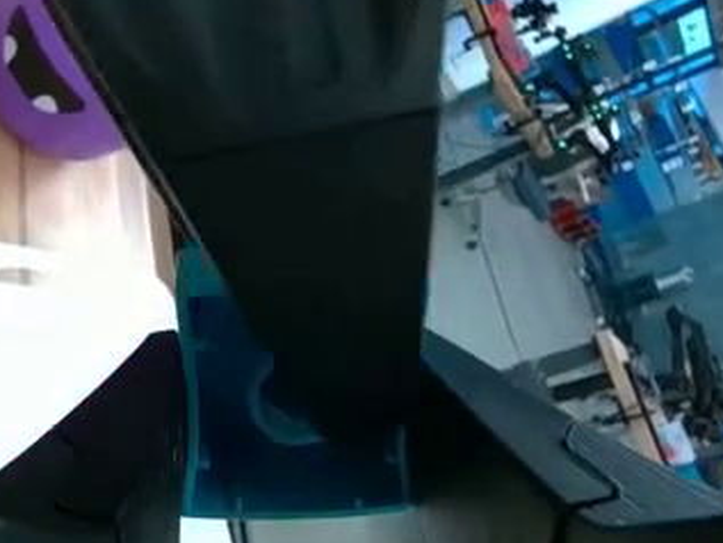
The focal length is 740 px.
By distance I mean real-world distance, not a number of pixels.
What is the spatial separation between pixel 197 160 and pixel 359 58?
0.017 m

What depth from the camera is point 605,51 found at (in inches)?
175.41

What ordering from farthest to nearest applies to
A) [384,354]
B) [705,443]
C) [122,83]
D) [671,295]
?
[671,295]
[705,443]
[384,354]
[122,83]

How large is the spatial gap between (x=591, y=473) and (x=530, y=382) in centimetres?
314.3

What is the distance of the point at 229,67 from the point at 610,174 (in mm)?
5045

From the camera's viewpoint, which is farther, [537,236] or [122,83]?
[537,236]

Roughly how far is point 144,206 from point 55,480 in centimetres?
47.9

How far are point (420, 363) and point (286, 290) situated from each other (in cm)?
2.6

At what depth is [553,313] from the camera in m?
5.271

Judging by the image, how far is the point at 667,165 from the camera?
4.885m

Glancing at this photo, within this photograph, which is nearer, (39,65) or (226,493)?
(226,493)

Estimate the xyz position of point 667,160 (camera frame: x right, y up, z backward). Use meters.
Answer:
(1.837, 0.684, -4.884)

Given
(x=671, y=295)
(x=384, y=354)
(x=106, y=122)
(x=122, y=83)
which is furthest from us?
(x=671, y=295)

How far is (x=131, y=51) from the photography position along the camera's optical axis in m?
0.061

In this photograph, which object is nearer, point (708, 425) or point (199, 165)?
point (199, 165)

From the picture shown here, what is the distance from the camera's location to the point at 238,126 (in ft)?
0.216

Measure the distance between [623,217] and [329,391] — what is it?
5.178 meters

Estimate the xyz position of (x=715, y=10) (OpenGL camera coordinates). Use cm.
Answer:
(192.7, 145.1, -441.9)

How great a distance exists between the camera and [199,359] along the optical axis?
88 millimetres

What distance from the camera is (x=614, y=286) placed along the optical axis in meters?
4.986

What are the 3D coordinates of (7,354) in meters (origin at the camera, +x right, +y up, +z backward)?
(-0.178, -0.043, -0.353)

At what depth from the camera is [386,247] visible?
75 millimetres

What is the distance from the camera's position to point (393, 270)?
0.252ft
